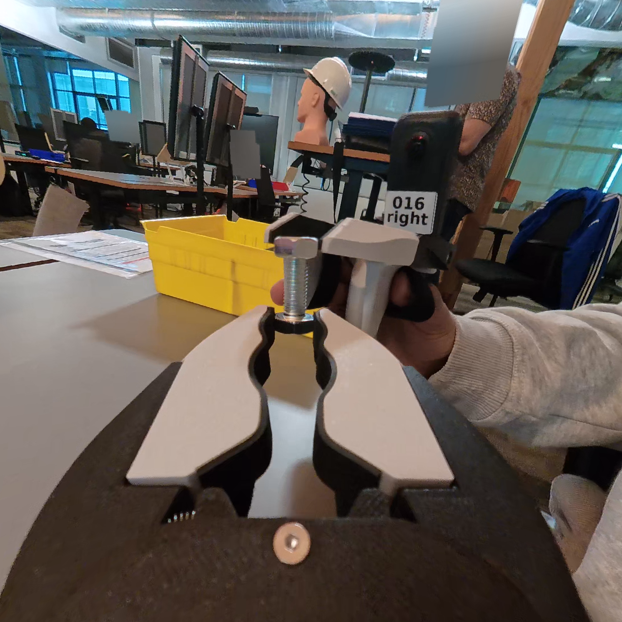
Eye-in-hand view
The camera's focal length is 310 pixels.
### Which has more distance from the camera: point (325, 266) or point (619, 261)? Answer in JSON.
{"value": "point (619, 261)"}

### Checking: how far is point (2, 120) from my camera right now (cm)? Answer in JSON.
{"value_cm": 446.5}

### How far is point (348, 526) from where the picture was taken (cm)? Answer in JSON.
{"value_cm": 5.0}

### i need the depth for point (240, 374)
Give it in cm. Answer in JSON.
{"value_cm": 8.8}

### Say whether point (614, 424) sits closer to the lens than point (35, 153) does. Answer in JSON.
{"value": true}

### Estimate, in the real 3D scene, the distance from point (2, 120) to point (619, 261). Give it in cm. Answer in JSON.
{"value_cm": 854.6}

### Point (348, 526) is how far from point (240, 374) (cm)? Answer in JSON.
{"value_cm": 5.0}

